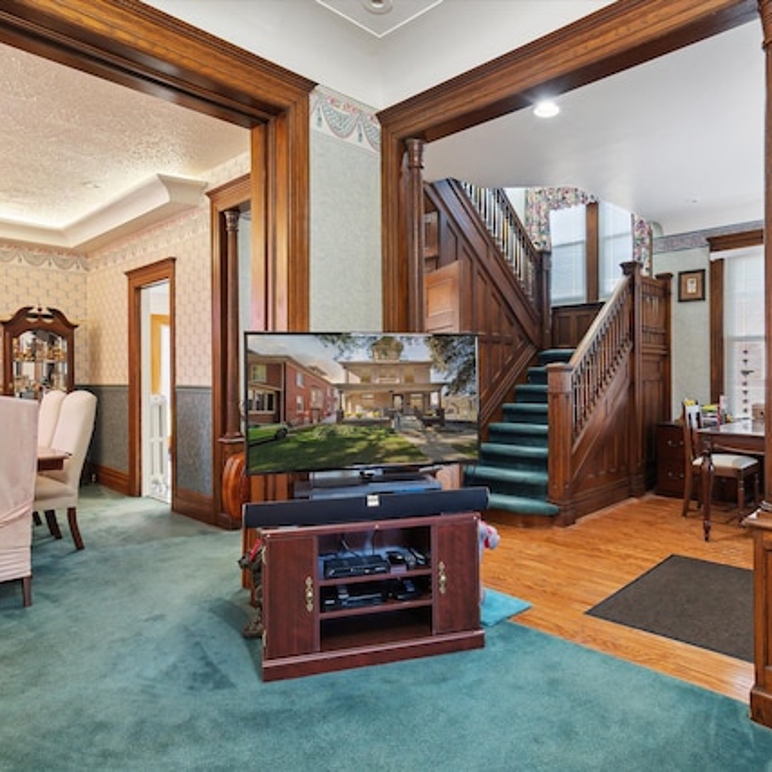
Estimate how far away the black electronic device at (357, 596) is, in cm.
236.3
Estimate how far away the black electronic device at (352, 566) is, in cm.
233.2
